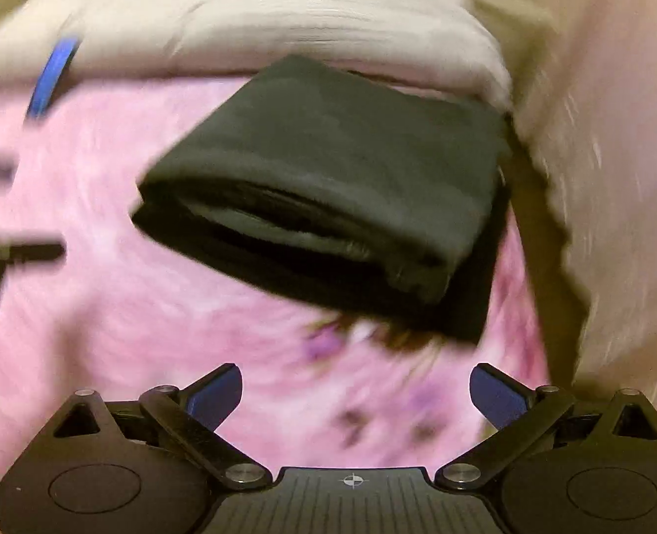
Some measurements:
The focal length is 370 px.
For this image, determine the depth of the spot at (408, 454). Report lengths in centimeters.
Roughly 27.5 cm.
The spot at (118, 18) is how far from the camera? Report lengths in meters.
Roughly 0.538 m.
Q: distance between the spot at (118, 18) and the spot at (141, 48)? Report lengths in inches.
Roughly 6.0 in.
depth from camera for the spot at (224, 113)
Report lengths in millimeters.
Roughly 425 mm.
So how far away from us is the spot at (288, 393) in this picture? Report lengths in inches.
Roughly 11.9 in.
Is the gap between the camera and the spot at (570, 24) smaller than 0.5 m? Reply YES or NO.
NO.
